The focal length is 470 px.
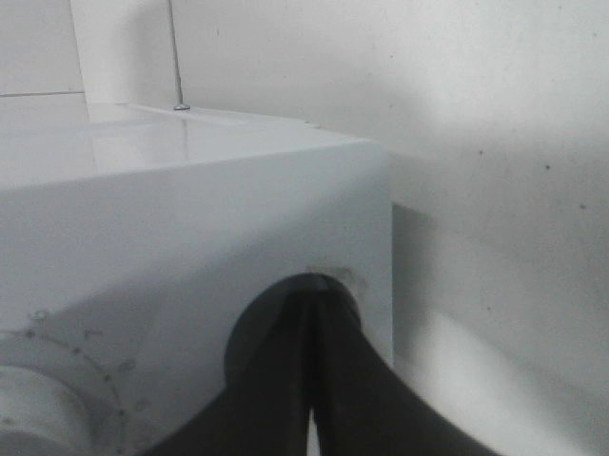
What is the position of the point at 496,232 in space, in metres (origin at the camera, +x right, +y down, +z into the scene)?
(0.045, 0.005, 0.111)

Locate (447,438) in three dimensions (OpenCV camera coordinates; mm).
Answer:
(19, 30, 63)

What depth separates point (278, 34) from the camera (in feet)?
0.627

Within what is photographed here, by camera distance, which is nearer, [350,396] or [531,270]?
[350,396]

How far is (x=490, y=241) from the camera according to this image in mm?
113

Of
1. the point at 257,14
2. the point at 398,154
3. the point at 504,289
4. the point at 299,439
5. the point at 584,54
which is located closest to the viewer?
the point at 299,439

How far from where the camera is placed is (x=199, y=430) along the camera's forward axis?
6.4cm

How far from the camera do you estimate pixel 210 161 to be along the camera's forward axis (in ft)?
0.286

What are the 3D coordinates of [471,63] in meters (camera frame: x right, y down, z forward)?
(0.038, -0.034, 0.109)

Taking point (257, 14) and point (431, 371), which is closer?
point (431, 371)

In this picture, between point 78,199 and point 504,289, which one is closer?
point 78,199

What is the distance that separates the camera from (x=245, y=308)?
0.310ft

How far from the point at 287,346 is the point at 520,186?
60 mm

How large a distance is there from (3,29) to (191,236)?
2.614ft

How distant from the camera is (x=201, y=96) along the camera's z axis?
291mm

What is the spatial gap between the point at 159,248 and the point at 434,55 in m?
0.081

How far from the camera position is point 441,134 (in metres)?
0.121

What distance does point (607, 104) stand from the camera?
0.085 metres

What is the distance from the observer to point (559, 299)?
10.0cm

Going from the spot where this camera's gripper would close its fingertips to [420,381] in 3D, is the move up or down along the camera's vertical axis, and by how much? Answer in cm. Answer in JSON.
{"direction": "down", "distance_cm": 2.1}

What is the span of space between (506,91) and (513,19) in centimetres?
1.4

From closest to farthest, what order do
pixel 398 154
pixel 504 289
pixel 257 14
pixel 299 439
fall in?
pixel 299 439, pixel 504 289, pixel 398 154, pixel 257 14

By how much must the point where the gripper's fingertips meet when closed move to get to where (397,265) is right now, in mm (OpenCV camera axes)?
(28, -14, 26)

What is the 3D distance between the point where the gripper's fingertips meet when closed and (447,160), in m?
0.057

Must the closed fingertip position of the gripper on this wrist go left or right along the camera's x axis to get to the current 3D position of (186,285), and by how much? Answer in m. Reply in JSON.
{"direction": "left", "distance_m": 0.022}

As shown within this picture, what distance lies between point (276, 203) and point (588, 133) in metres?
0.060

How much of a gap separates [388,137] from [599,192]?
0.062 meters
